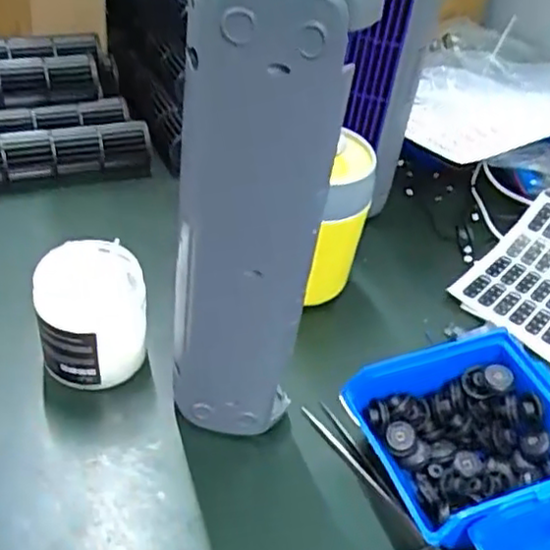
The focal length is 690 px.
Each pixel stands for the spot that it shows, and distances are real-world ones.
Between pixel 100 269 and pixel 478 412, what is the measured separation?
11.44 inches

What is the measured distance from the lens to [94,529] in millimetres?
424

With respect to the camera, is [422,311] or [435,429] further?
[422,311]

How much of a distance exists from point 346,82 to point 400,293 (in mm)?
328

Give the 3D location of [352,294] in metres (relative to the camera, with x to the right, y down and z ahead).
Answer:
(0.068, 0.017, 0.604)

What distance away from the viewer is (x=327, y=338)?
1.830 ft

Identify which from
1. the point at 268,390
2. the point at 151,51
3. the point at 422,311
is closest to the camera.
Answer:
the point at 268,390

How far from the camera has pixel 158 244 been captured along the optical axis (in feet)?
2.14

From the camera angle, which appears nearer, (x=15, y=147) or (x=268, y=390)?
(x=268, y=390)

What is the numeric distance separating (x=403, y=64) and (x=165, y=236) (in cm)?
26.4

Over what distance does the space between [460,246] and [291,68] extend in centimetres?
43.0

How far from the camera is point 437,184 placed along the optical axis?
737 millimetres

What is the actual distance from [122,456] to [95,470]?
0.02m

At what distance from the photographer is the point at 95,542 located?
0.42 meters

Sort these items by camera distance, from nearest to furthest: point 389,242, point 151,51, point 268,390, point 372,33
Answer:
point 268,390 < point 372,33 < point 389,242 < point 151,51

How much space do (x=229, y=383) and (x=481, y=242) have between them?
0.34m

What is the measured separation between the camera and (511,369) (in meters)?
0.49

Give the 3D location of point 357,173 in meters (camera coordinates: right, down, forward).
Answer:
(0.062, -0.075, 0.511)

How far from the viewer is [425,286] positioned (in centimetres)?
63.4

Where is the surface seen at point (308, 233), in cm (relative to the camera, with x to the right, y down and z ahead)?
(1.9, -2.4, 39.2)

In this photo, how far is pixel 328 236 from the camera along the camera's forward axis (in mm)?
531

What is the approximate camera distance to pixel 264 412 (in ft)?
1.55

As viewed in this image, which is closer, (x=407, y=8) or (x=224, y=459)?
(x=224, y=459)
